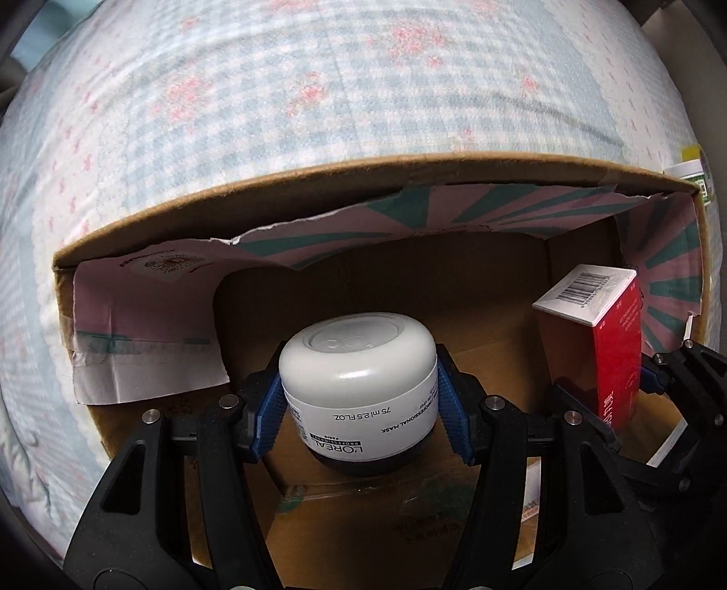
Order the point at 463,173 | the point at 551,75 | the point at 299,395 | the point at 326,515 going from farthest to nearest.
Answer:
the point at 551,75 → the point at 326,515 → the point at 299,395 → the point at 463,173

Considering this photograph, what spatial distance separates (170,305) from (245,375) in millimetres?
64

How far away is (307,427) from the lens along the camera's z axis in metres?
0.084

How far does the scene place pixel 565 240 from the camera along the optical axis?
0.154 metres

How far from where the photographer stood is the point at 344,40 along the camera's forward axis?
13.9 centimetres

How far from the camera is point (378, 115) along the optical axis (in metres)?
0.145

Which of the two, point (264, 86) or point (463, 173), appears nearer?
point (463, 173)

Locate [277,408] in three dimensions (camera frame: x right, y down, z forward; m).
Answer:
(-0.030, 0.046, 0.089)

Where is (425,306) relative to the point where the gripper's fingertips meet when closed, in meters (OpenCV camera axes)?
(0.034, -0.019, 0.021)

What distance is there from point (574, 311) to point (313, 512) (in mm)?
179

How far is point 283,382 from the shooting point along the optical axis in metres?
0.090

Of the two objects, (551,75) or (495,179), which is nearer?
(495,179)

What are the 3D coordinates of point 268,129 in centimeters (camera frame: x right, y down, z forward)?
(-5.5, -8.7, 14.2)

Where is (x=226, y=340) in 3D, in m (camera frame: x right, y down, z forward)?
(-0.076, 0.034, 0.140)

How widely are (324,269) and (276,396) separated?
0.239ft

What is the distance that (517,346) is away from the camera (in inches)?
6.25

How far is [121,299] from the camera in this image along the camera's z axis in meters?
0.071

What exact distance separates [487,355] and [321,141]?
0.527 ft

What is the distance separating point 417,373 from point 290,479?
0.471 ft

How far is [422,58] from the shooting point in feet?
0.471

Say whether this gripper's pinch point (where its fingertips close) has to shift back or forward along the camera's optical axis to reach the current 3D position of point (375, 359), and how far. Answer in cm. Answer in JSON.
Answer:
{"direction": "back", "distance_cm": 4.9}

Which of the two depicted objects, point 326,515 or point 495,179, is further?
point 326,515

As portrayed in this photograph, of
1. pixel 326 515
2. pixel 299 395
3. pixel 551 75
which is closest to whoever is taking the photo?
pixel 299 395

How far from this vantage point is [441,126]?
0.148 metres

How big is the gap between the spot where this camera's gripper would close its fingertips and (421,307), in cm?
4.3

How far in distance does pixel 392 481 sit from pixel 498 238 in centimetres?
16.4

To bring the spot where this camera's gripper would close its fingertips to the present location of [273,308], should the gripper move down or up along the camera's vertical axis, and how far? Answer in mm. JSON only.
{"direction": "up", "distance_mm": 19}
